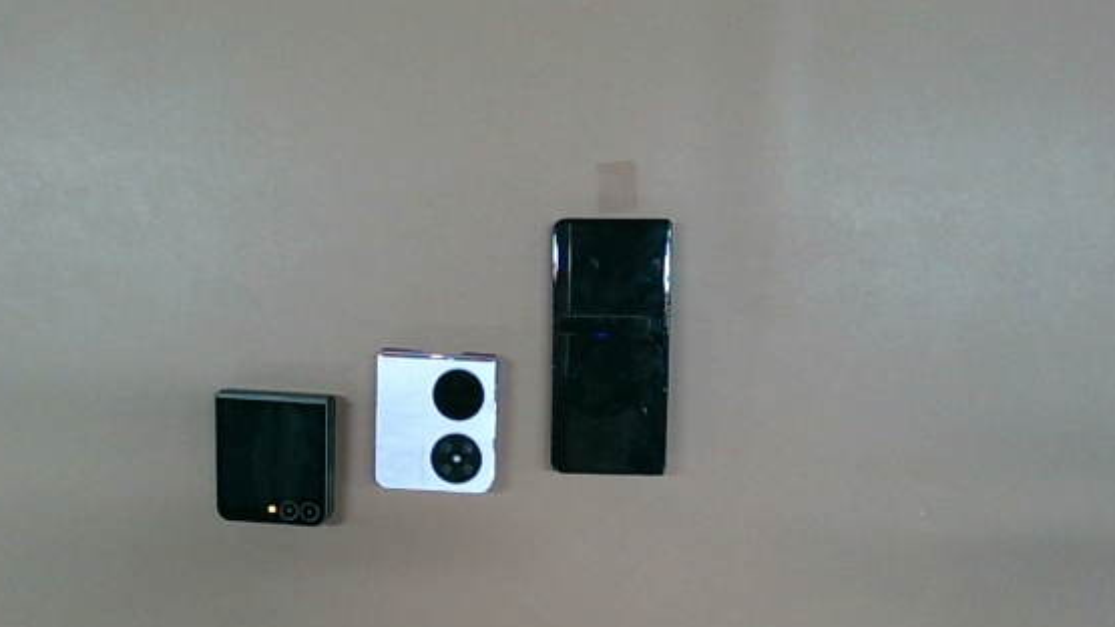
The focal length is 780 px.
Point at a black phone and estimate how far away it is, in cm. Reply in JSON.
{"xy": [611, 264], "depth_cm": 47.3}
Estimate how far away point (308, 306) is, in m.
0.491
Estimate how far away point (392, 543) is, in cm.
50.9
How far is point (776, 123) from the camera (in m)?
0.464
